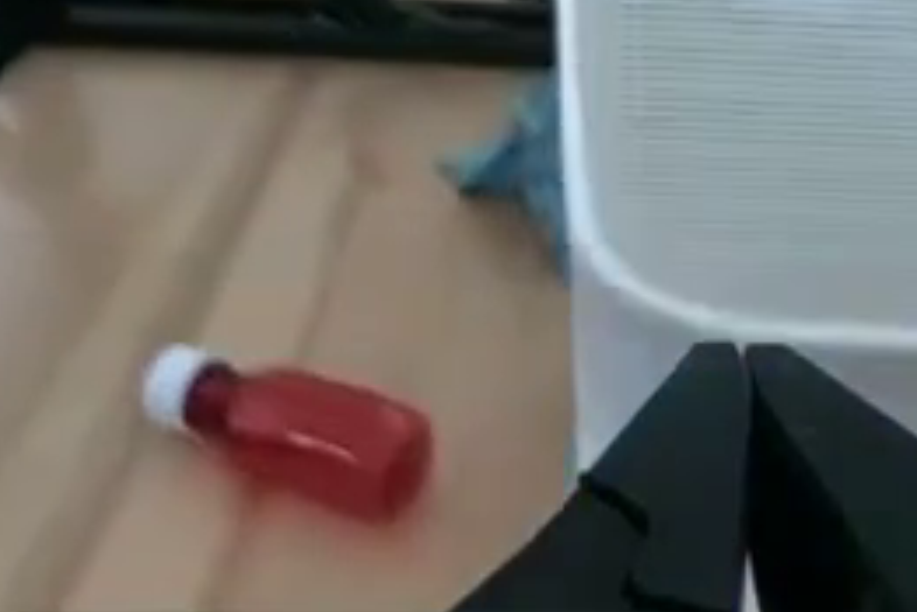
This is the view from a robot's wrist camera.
How far does the red bottle extend at its longest? Answer in inches. No need to be exact. Just the number.
Answer:
4
